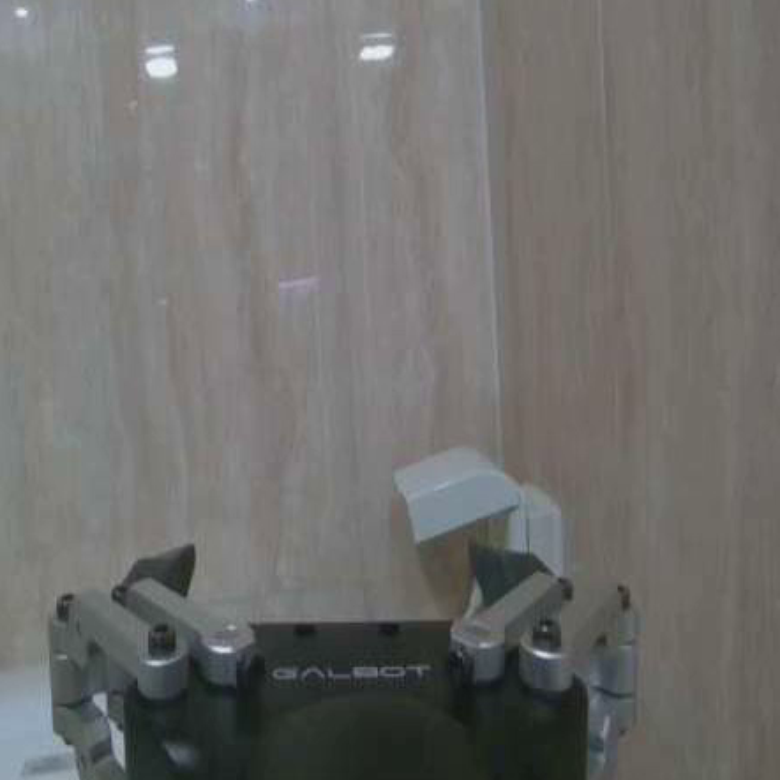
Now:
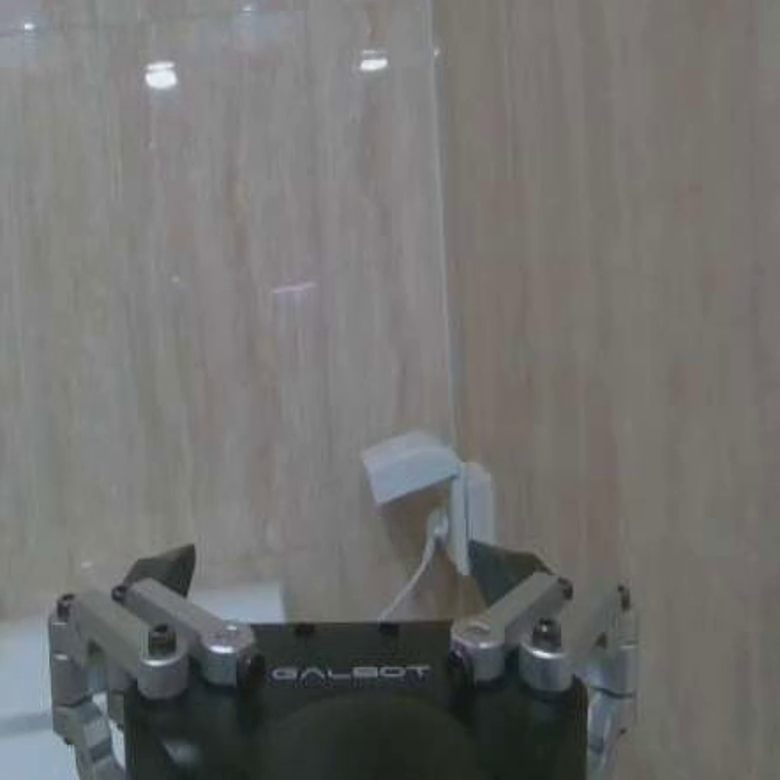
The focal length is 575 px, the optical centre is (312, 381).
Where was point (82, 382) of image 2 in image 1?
[56, 386]
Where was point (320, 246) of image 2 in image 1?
[343, 224]
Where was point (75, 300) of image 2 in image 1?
[47, 289]
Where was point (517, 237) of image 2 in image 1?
[609, 203]
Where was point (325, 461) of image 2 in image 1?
[348, 482]
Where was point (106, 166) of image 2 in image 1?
[86, 127]
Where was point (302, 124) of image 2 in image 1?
[322, 77]
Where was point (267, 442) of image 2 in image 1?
[279, 459]
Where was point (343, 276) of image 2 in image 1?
[370, 260]
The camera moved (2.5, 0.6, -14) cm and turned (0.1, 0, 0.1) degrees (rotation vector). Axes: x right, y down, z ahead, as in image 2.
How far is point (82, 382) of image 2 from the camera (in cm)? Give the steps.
Match in image 1: (56, 386)
Lens distortion: small
Without the rotation = (56, 386) rotated by (-0.1, 0, -0.1) degrees = (56, 387)
Disparity in x = 56 - 82 = -26 px
Pixels from centre = 56 - 312 = -256 px
Depth = (focal length × move right - pixels from centre × move ahead) / disparity = (575 × 2.5 - (-256) × (-14)) / (-26) = (1437.5 - 3584) / (-26) = -2146.5 / (-26) = 82.6 cm
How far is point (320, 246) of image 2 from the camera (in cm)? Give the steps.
Match in image 1: (343, 224)
Lens distortion: small, but non-square pixels can throw off triangulation
Depth ≈ 83.3 cm
